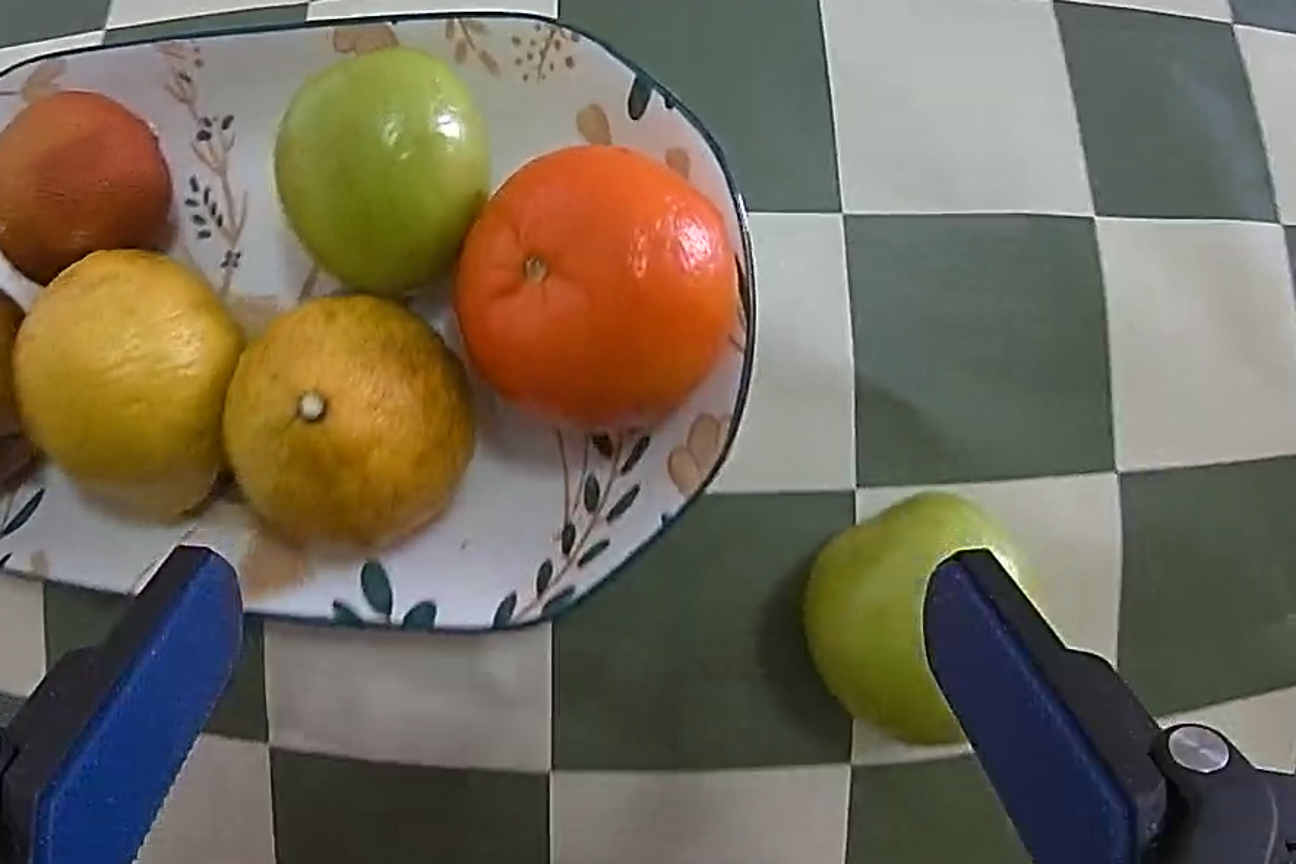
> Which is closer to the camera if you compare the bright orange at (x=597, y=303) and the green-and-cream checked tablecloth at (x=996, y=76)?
the bright orange
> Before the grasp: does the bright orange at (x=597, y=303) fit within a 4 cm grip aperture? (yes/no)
no
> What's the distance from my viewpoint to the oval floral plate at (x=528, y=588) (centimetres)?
20.1 cm
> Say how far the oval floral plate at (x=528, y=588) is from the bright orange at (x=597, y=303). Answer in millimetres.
71 mm
